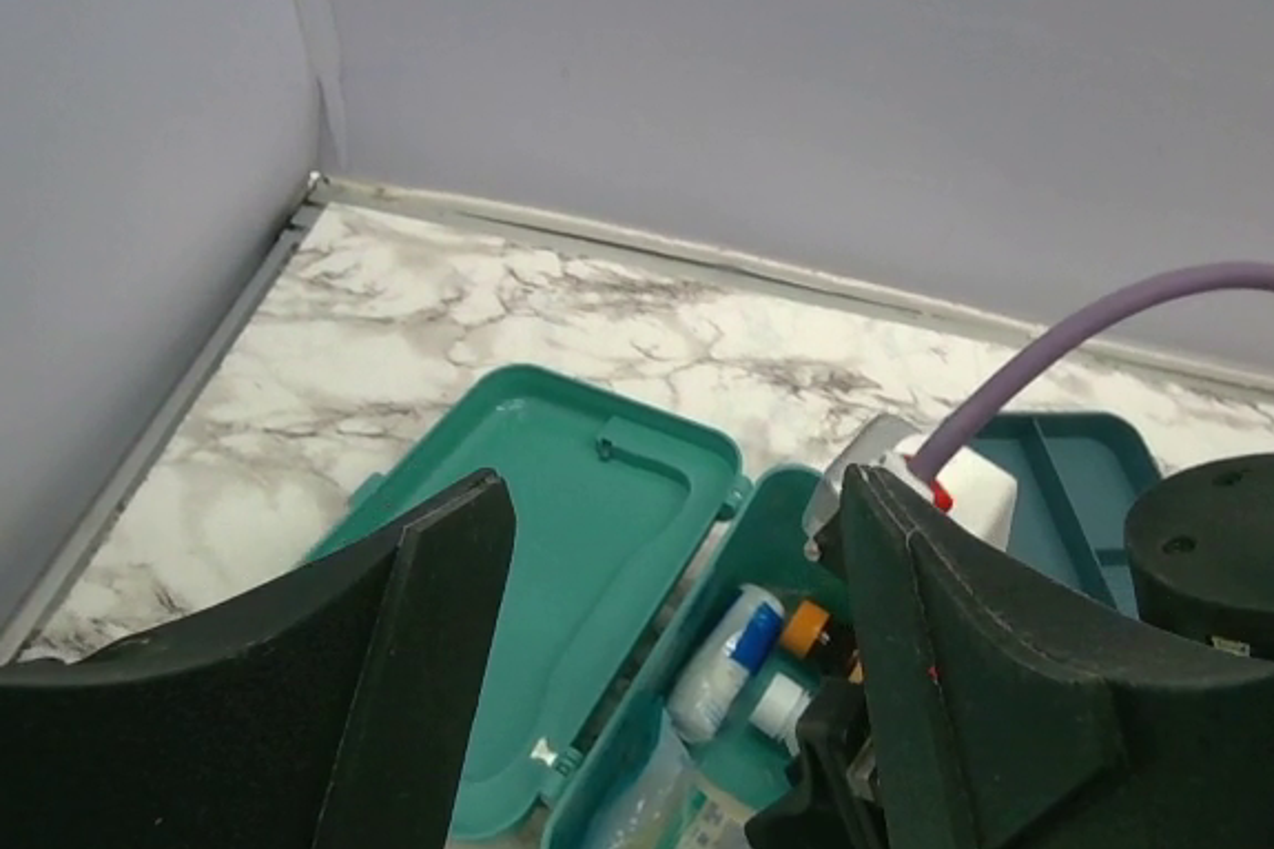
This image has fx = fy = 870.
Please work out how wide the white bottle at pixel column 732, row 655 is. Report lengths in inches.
about 1.2in

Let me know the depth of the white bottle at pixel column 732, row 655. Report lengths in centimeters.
about 44.8cm

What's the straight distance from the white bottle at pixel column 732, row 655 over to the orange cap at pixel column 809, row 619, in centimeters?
about 4.7cm

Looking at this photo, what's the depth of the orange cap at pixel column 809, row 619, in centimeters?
about 46.5cm

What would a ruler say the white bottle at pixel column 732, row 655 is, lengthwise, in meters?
about 0.086m

